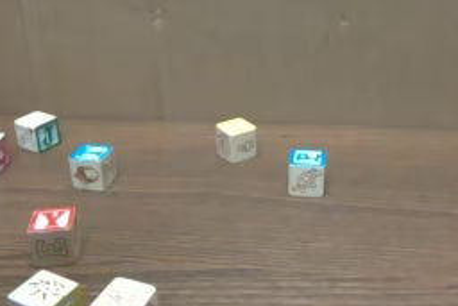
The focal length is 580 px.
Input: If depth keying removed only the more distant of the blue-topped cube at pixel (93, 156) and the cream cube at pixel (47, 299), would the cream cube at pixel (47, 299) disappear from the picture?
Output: No
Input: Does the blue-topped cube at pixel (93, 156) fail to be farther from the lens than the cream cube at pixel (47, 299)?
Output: No
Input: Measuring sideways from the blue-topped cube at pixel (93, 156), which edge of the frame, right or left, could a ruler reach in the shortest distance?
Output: Left
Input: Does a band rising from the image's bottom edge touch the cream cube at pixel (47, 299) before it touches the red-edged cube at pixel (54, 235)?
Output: Yes
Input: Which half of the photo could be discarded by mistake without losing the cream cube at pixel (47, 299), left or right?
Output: Right
